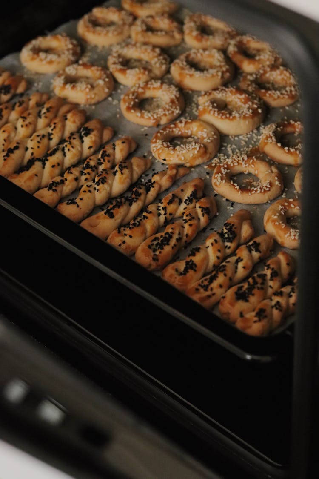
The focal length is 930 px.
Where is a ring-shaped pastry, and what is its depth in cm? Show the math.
Location: (245, 193)
Edges: (212, 176), (283, 184)
Apparent size = √((283 − 212)² + (184 − 176)²) = 71 px
Physical size ≈ 6.1 cm
Depth = focal length × physical size ÷ apparent size = 930 × 6.1 ÷ 71 = 79.9 cm
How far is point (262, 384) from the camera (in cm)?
64.7
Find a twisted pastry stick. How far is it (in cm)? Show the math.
Location: (132, 202)
Edges: (90, 231), (184, 166)
Apparent size = √((184 − 90)² + (231 − 166)²) = 114 px
Physical size ≈ 9.6 cm
Depth = focal length × physical size ÷ apparent size = 930 × 9.6 ÷ 114 = 78.3 cm
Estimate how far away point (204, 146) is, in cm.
82.3
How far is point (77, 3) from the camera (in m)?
1.011
